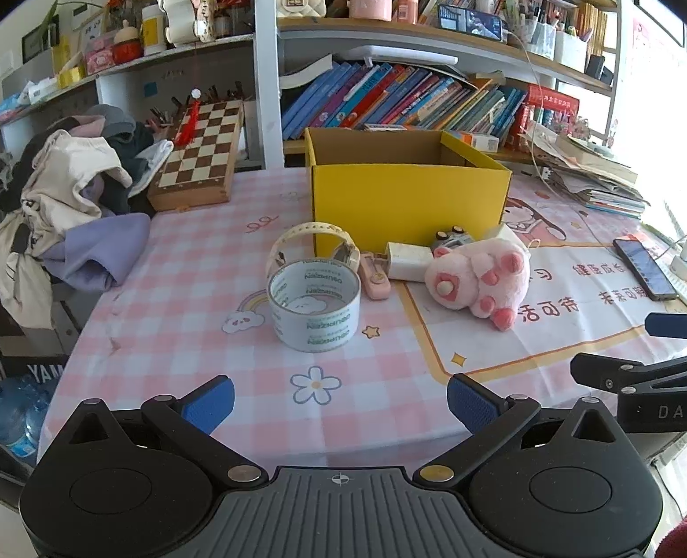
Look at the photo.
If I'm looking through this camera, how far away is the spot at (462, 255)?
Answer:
approximately 12.0 in
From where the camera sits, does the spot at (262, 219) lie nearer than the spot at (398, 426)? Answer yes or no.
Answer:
no
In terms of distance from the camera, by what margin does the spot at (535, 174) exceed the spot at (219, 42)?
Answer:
approximately 8.4 in
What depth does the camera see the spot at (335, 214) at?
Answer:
approximately 14.0 in
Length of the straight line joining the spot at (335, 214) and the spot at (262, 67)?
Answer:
approximately 16.2 in
